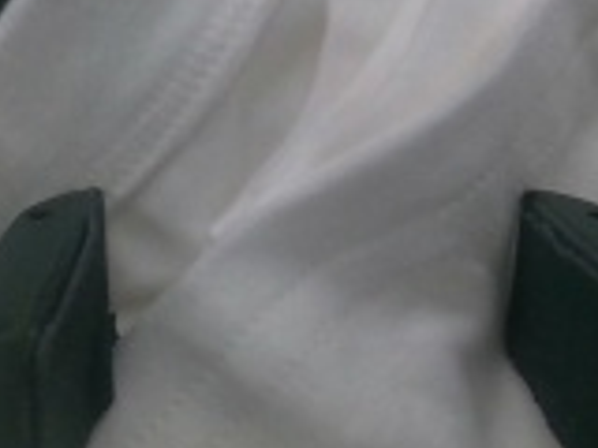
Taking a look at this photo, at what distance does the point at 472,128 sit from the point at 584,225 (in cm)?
2.8

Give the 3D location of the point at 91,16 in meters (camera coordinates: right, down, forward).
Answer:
(-0.028, -0.028, 0.109)

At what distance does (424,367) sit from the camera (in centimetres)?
11.7

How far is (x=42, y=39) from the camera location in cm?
10.5

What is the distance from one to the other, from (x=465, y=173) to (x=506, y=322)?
0.02 meters

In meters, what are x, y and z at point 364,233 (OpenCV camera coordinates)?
(0.009, 0.001, 0.119)

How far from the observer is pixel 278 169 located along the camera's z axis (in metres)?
0.14

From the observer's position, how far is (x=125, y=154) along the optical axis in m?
0.12

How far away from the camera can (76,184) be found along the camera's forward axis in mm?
120

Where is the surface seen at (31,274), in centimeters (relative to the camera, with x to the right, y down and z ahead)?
(-2.7, 0.5, 8.0)

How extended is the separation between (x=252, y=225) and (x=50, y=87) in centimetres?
3.4

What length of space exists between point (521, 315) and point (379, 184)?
26 millimetres

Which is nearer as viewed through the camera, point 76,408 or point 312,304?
point 76,408

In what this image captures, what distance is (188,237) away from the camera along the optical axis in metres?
0.13

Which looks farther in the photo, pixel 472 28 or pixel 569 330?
pixel 472 28

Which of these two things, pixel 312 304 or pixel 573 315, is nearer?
pixel 573 315

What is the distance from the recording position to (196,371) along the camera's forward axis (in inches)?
4.34

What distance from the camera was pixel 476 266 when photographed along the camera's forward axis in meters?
0.13

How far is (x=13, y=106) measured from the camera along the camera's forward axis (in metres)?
0.11

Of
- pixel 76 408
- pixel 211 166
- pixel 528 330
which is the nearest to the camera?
pixel 76 408

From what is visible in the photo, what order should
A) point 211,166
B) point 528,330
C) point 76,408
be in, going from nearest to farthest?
point 76,408 → point 528,330 → point 211,166

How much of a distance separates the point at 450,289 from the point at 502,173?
20 mm

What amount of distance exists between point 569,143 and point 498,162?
2.8 centimetres
